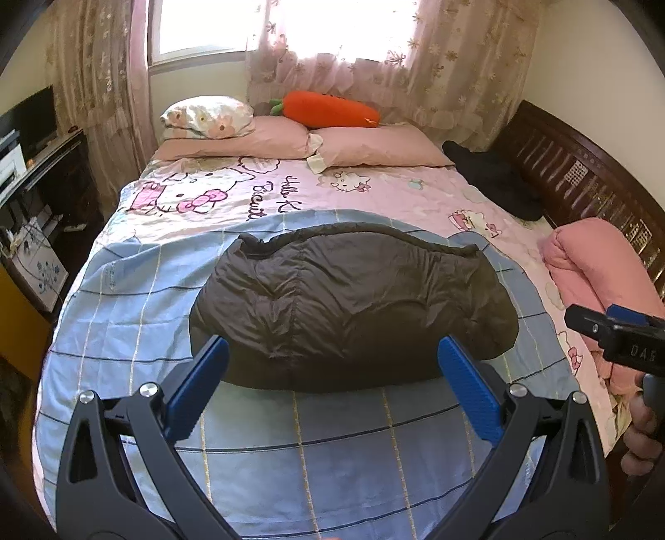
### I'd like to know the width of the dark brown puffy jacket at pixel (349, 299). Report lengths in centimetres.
Approximately 28.6 centimetres.

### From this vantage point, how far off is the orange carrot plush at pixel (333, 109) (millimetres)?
The camera is 1045 millimetres from the orange carrot plush at pixel (333, 109).

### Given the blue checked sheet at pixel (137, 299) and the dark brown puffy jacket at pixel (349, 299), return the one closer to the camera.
The dark brown puffy jacket.

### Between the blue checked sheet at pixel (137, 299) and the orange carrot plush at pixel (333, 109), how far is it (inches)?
My estimate is 43.3 inches.

